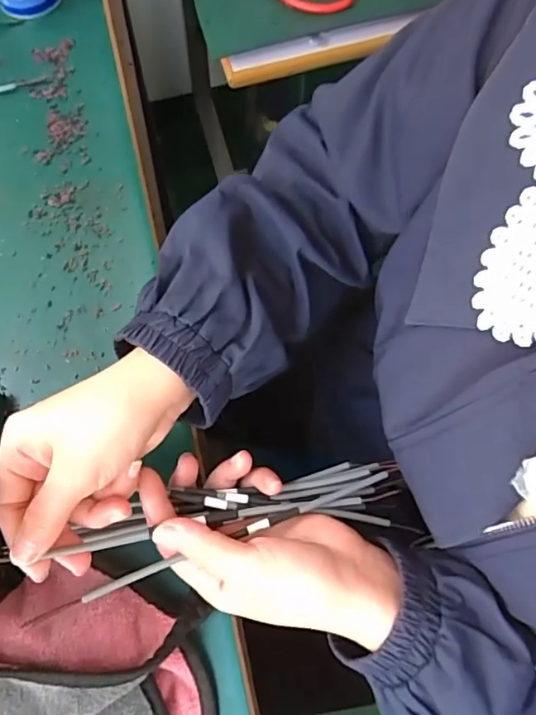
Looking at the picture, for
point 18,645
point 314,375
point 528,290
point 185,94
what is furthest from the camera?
point 185,94

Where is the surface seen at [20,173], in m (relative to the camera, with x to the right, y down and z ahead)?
(-0.208, -0.154, 0.420)

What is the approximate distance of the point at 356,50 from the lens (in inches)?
18.62

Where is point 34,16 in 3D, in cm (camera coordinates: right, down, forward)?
(-21.7, -31.6, 46.3)

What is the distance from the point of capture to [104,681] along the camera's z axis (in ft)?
0.916

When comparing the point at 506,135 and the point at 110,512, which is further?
the point at 110,512

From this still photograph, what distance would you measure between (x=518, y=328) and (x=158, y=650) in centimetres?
25.6

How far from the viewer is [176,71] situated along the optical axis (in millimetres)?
1201

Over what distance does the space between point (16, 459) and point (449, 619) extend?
244mm

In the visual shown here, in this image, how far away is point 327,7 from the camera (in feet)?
1.538

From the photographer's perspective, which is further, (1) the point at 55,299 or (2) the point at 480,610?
(1) the point at 55,299

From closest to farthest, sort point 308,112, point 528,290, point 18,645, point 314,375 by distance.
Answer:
point 528,290 < point 18,645 < point 308,112 < point 314,375

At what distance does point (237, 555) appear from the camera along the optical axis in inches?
11.13

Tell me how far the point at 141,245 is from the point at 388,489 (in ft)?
0.821

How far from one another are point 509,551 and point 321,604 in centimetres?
9.8

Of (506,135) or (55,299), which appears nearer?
(506,135)

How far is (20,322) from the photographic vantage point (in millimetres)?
385

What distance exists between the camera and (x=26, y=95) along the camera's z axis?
0.440 meters

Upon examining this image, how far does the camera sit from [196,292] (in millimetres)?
287

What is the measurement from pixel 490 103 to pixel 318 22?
0.300m

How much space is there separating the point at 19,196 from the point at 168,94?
37.31 inches

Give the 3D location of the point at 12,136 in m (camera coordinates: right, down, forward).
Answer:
(-0.220, -0.191, 0.431)

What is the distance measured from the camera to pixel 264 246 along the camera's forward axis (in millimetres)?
315
